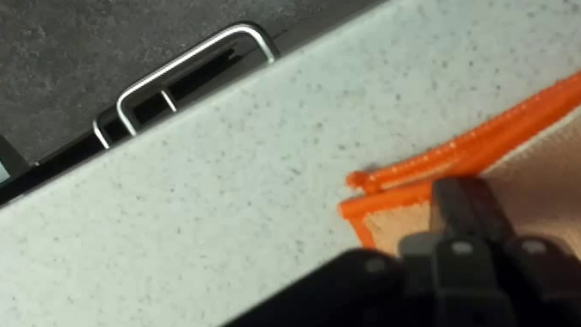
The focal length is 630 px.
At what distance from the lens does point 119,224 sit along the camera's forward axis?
0.823 ft

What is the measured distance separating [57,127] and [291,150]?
1436mm

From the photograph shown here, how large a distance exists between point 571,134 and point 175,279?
0.16m

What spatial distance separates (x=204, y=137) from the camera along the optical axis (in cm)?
21.8

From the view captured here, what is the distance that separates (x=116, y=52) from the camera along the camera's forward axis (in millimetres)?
1375

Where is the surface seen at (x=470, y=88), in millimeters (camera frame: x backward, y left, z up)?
(-176, -51, 21)

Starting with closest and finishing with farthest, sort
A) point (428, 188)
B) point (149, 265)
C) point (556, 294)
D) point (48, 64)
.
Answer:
point (556, 294) → point (428, 188) → point (149, 265) → point (48, 64)

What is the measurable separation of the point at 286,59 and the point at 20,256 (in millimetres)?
159

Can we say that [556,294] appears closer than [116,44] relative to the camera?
Yes

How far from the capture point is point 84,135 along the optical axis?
2.286 feet

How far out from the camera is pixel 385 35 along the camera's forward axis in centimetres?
17.8

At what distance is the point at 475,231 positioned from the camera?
0.444ft

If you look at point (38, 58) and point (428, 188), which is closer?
point (428, 188)

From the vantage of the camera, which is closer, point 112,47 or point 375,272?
point 375,272

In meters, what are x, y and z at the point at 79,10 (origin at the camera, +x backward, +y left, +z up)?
(-1.356, 0.440, 0.322)

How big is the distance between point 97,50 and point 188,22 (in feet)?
0.79

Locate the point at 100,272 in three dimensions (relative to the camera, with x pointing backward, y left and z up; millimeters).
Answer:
(-267, 77, -44)

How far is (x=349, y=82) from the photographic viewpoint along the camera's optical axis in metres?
0.19

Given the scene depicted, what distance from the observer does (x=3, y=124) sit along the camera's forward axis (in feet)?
5.18

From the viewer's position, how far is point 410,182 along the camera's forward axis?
0.641ft

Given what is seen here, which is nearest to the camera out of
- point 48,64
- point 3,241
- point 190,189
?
point 190,189

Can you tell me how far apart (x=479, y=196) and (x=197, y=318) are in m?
0.14

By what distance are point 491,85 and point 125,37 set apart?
4.151ft
